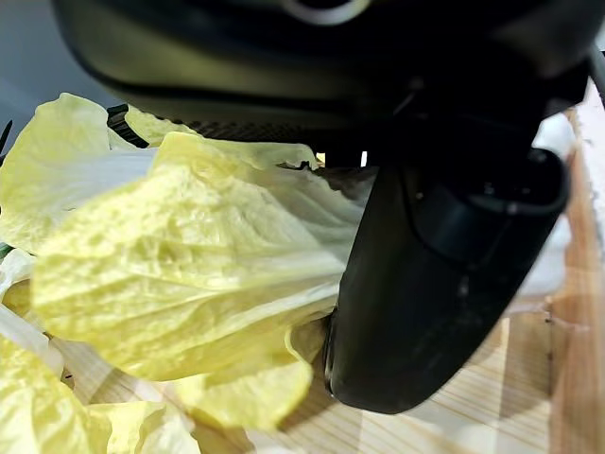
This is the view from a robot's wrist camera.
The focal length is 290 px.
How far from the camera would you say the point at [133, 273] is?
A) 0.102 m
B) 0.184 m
A) 0.102 m
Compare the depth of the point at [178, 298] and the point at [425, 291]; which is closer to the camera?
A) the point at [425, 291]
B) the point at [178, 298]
A) the point at [425, 291]
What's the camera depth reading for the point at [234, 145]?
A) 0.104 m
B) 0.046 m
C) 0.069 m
A) 0.104 m
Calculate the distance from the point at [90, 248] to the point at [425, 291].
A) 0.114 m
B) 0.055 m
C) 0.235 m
A) 0.114 m
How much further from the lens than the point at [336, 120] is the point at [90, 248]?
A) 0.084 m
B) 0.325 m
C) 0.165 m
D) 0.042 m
D) 0.042 m
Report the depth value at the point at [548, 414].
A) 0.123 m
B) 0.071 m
A) 0.123 m
